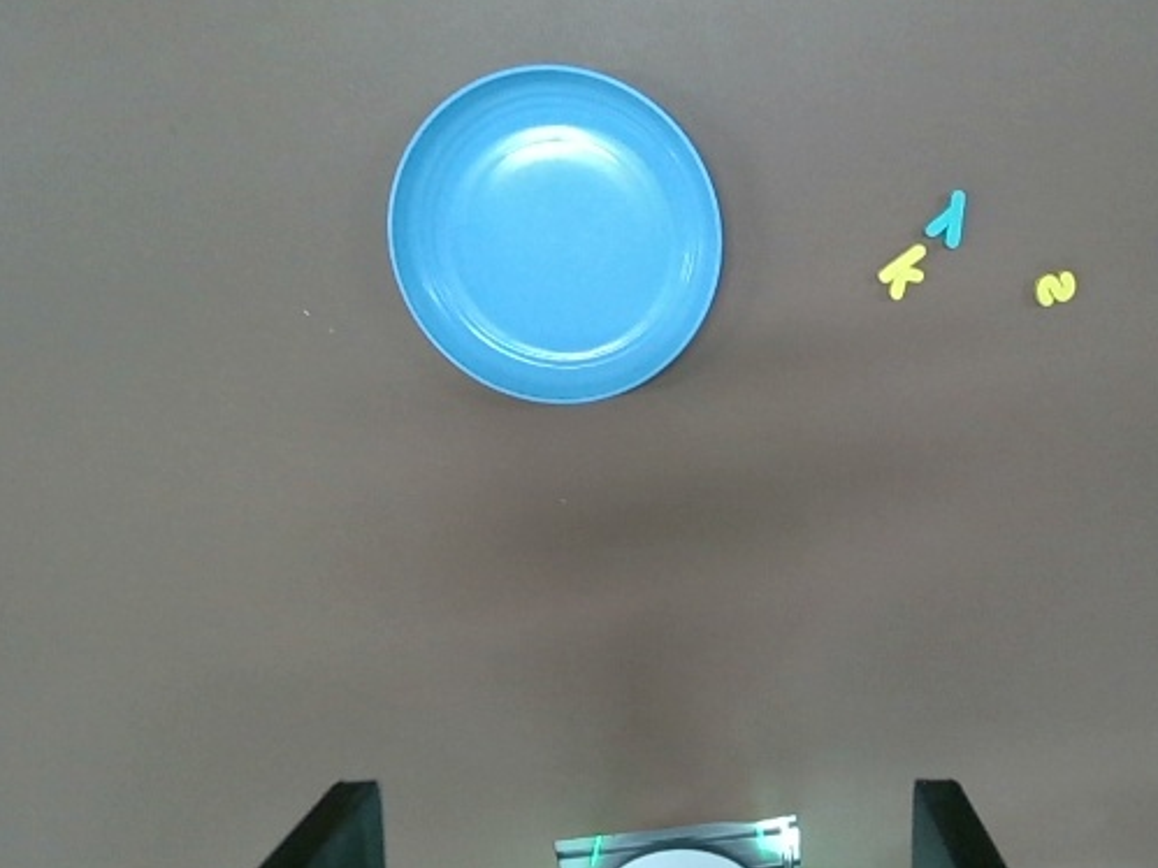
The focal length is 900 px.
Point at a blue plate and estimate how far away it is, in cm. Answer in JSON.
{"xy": [553, 219], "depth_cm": 54.9}
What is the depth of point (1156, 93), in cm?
54.1
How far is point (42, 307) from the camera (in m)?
0.56
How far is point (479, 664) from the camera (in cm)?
65.1
